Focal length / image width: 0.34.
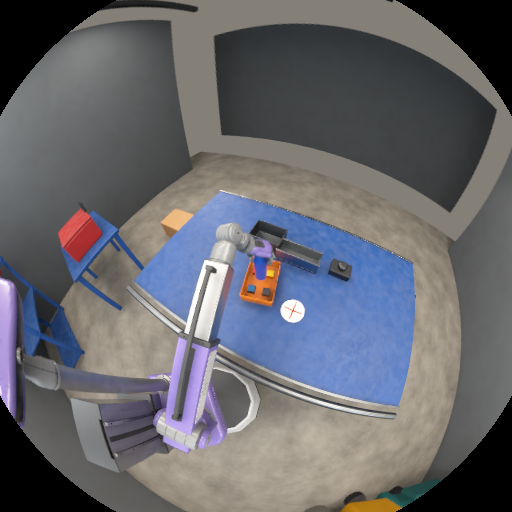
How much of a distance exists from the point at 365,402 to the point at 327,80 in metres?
5.422

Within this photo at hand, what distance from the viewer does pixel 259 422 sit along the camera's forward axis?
96.5 cm

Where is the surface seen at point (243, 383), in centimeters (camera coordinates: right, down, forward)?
(-8.7, 88.3, 99.4)

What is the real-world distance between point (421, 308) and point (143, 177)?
456.8 centimetres

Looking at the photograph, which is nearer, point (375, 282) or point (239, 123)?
point (375, 282)

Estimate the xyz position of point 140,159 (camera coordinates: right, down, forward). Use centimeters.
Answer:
(-189.0, -157.9, 213.7)

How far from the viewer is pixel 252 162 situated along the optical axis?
3.437 metres

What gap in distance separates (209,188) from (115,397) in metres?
3.254

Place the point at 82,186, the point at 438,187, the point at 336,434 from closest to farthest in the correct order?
1. the point at 336,434
2. the point at 82,186
3. the point at 438,187

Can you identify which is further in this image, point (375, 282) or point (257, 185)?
point (257, 185)

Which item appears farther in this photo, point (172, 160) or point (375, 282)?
point (172, 160)

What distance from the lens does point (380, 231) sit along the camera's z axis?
220.4 centimetres

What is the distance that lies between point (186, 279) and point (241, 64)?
5.820m

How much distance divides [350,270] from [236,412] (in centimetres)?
117.6

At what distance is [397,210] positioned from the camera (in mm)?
2572

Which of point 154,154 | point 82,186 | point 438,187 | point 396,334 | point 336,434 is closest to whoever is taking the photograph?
point 396,334

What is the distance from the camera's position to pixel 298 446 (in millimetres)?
796

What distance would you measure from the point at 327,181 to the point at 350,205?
76.7 cm

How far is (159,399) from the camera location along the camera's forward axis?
47.1 cm

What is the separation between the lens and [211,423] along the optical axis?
0.397 meters

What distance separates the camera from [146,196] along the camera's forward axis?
2.598 metres

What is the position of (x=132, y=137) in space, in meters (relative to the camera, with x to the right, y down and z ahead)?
(-1.899, -1.822, 1.790)

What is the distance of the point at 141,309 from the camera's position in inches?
60.81
